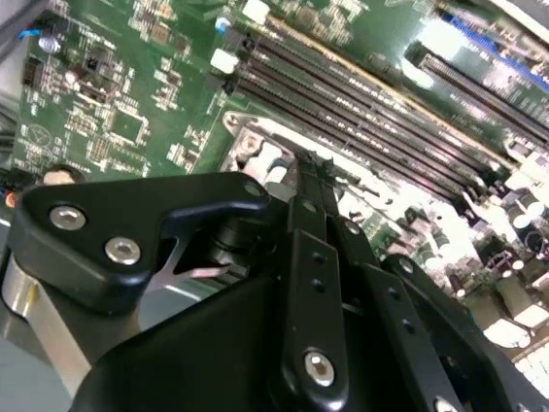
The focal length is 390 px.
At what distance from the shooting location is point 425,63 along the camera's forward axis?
6.31 inches

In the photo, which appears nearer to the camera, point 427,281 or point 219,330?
point 219,330

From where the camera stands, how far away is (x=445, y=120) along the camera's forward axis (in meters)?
0.180

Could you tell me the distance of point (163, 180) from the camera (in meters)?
0.097

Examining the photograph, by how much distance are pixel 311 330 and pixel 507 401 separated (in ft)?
0.149

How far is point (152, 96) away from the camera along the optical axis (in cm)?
18.4

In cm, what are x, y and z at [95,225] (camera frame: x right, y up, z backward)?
(-3.5, -0.4, -7.4)

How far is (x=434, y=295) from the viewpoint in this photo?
10.9 centimetres

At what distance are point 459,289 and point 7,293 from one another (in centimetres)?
22.8

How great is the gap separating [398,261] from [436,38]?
0.337ft

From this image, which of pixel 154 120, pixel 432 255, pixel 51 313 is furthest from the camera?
pixel 432 255

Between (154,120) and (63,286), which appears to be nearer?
(63,286)

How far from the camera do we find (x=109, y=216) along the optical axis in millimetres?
78

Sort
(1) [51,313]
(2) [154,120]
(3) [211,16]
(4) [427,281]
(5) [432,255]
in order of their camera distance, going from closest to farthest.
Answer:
(1) [51,313] < (4) [427,281] < (3) [211,16] < (2) [154,120] < (5) [432,255]

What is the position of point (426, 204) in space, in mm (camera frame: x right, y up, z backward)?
(83, 1, -210)

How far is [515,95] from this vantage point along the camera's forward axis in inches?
6.81

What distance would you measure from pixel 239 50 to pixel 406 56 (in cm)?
7.2

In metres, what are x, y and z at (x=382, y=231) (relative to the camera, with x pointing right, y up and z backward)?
(0.062, -0.015, -0.222)

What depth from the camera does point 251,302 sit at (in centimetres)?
7.9

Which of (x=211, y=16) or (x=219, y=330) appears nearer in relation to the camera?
(x=219, y=330)

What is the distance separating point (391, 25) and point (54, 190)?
0.472 feet

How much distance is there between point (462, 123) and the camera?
18.2 cm

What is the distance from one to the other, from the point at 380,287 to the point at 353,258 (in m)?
0.015
